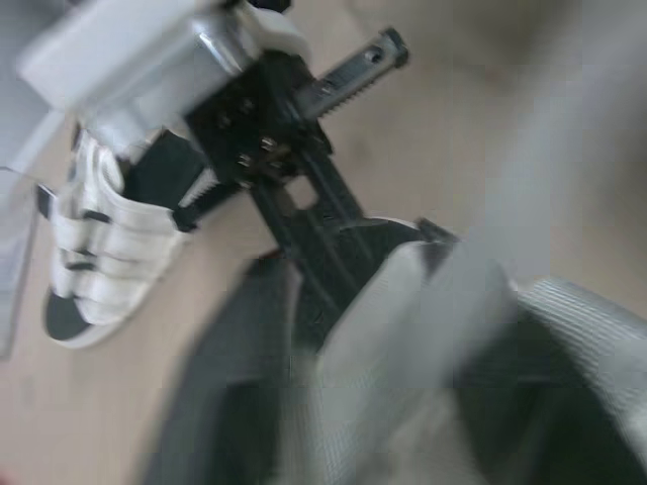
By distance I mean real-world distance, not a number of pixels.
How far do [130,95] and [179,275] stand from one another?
22.3 cm

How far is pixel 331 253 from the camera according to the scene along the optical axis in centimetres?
13.3

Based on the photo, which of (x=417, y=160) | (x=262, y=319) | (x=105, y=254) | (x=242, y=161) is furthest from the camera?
(x=105, y=254)

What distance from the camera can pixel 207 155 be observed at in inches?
5.36

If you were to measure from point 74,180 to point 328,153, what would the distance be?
8.23 inches

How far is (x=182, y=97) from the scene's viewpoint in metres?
0.092

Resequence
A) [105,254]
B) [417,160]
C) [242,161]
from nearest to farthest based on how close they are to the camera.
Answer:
[242,161]
[417,160]
[105,254]

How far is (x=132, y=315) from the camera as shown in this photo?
0.314m

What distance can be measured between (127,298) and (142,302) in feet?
0.047

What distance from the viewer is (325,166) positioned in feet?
0.430

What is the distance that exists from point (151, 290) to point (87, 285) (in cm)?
4.4

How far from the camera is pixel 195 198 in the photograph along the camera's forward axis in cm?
17.3

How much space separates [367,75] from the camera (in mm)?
137

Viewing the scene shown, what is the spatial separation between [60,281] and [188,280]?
0.274ft

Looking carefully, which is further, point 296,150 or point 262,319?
point 296,150

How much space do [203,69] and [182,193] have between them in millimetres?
192

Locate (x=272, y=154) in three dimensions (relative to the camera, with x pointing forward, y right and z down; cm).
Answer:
(14.3, -1.8, -3.1)

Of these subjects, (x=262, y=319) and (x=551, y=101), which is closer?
(x=262, y=319)

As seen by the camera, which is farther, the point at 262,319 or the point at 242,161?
the point at 242,161

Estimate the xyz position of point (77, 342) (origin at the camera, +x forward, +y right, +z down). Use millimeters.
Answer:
(298, -186, 76)

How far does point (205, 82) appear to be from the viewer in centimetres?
9.2

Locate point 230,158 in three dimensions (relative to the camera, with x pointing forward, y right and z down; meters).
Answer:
(0.139, -0.032, -0.029)

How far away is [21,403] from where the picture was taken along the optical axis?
1.251ft
